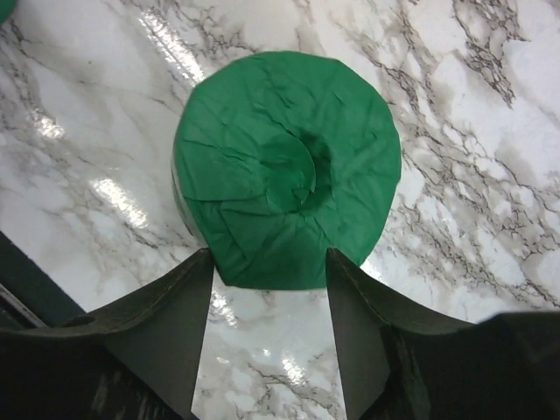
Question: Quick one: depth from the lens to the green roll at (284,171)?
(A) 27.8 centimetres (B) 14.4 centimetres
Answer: B

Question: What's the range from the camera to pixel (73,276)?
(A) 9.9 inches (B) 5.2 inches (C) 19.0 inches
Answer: A

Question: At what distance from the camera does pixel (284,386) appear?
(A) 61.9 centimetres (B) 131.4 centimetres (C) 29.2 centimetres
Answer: C

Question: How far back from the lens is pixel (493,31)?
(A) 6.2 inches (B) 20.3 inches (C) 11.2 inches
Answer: C

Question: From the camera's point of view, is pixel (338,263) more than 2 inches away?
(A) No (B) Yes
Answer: B

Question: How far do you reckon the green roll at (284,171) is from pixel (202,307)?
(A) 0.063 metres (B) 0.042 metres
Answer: A

